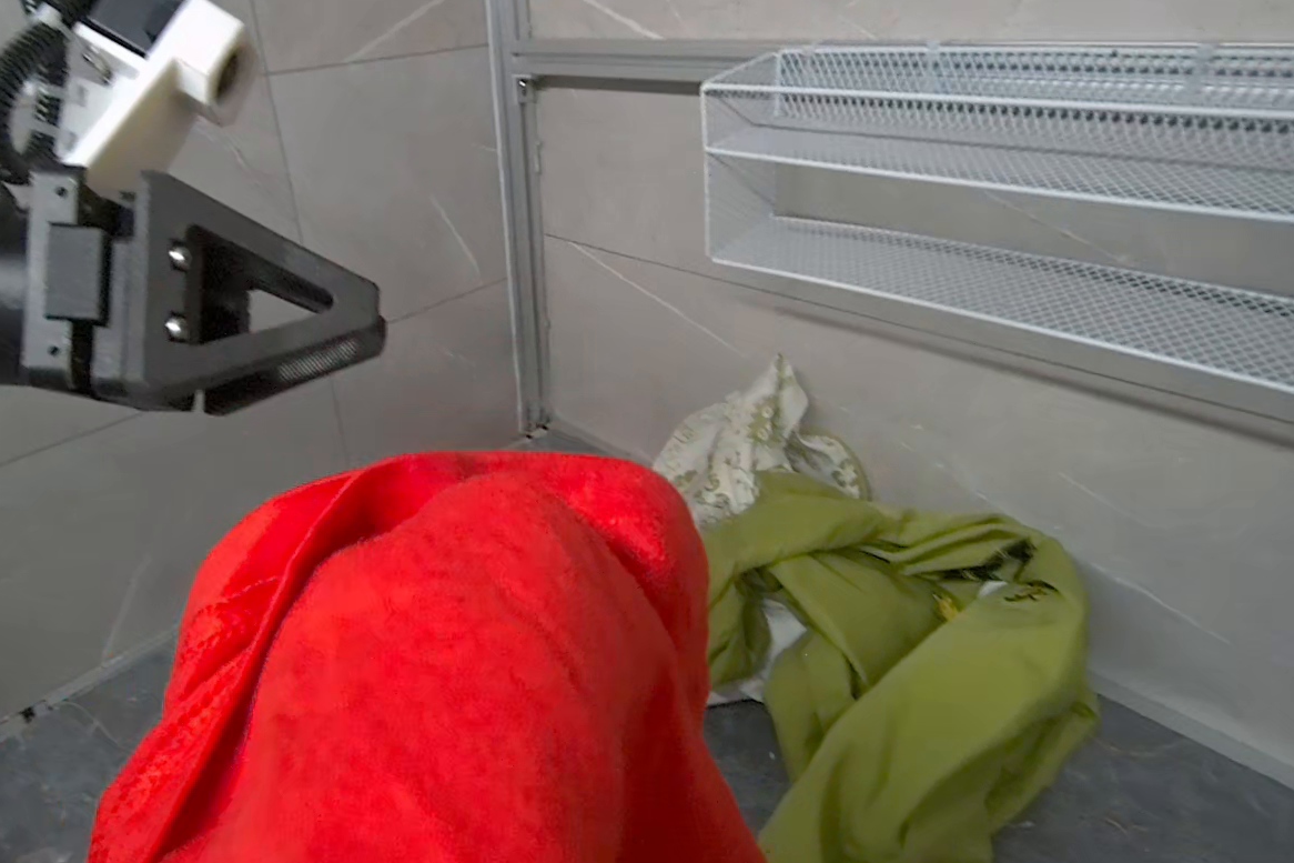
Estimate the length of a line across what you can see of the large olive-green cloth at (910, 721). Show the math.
True span: about 22.0 cm
Opposite edges: (776, 727), (1095, 713)
Span in the image = sqrt((1095 - 776)^2 + (727 - 713)^2) = 319 px
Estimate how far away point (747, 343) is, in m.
0.772
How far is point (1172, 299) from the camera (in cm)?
47.2
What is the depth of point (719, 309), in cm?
78.3
